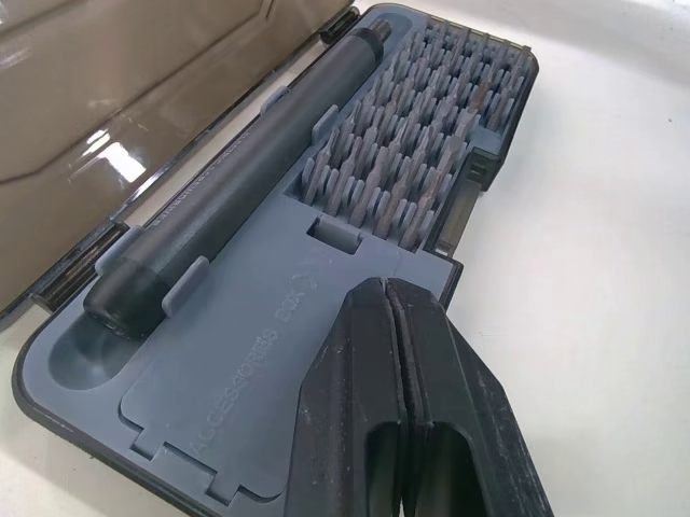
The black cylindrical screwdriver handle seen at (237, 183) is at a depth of 4.3 inches.
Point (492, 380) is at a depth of 2.6 inches.
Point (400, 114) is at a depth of 5.6 inches.
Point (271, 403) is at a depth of 3.4 inches.
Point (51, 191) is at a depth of 4.4 inches.
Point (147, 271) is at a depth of 3.6 inches.
